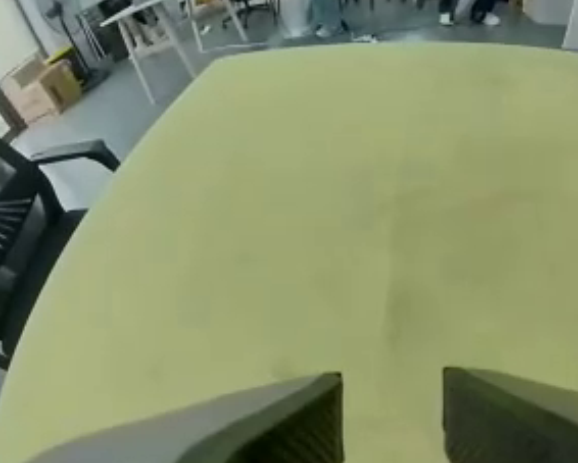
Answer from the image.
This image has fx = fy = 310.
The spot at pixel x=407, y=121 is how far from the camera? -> Roughly 31 cm.
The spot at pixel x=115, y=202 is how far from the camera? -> Roughly 37 cm.
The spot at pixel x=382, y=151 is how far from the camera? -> Roughly 29 cm.
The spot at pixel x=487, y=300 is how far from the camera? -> Roughly 18 cm.
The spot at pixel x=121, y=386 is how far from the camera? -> Roughly 23 cm.
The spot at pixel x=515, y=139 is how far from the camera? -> Roughly 25 cm.
